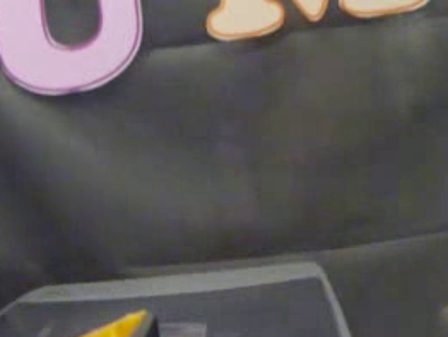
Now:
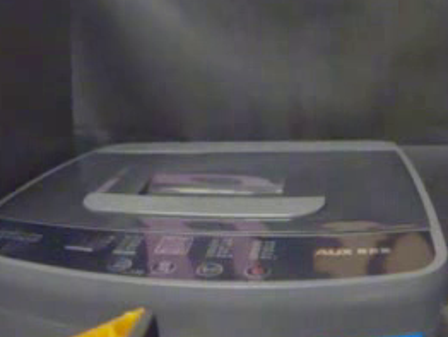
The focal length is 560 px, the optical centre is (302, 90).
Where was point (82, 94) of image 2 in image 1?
[3, 224]
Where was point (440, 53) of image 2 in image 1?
[356, 153]
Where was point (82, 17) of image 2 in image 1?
out of view
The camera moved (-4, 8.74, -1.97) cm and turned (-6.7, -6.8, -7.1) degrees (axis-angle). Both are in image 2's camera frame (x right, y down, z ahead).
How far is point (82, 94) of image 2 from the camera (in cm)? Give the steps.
In image 1: (3, 224)
Lens distortion: too large to triangulate
Depth ≈ 89.1 cm
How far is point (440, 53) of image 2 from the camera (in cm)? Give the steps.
In image 1: (356, 153)
Lens distortion: too large to triangulate
Depth ≈ 80.7 cm
